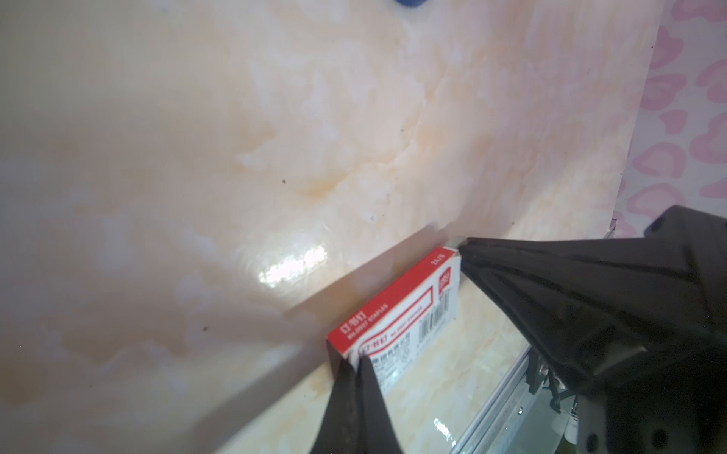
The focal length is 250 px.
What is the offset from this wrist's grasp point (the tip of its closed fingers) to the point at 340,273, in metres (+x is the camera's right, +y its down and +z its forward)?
(-0.005, -0.033, 0.005)

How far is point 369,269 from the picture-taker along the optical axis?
10.8 centimetres

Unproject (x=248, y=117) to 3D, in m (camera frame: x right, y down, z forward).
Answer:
(-0.028, -0.027, 0.068)

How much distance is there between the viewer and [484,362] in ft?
0.714

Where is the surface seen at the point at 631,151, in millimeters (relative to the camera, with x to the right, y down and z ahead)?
(524, -132, 481)

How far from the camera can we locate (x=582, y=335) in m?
0.114

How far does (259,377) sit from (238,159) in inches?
2.66

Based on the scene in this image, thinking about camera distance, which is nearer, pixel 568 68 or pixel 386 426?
pixel 386 426

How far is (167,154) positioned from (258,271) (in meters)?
0.037

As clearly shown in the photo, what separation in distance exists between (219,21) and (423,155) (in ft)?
0.277

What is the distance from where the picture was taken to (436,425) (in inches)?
7.20

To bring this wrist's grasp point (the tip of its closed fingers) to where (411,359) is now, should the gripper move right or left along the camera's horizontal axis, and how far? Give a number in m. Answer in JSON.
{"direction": "right", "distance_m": 0.026}

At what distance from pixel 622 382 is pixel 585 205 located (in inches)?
11.81

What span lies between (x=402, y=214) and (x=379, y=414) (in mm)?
71

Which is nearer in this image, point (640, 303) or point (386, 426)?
point (386, 426)

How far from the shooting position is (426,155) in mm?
115

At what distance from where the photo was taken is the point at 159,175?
0.194 ft

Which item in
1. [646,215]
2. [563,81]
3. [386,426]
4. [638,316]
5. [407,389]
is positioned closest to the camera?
[386,426]

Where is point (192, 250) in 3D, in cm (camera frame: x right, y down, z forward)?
(-4.2, 0.6, 6.6)

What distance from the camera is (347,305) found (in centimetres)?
10.5

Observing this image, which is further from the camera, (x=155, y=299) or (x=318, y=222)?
(x=318, y=222)

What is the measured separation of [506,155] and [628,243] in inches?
3.03

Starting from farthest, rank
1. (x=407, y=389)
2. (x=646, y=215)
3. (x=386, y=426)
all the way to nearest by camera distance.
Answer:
1. (x=646, y=215)
2. (x=407, y=389)
3. (x=386, y=426)

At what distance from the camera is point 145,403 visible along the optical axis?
67 millimetres

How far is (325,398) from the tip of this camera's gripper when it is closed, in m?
0.026

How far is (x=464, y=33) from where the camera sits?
0.374ft

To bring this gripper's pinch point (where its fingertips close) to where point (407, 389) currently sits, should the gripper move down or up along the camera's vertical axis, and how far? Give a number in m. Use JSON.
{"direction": "down", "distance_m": 0.038}
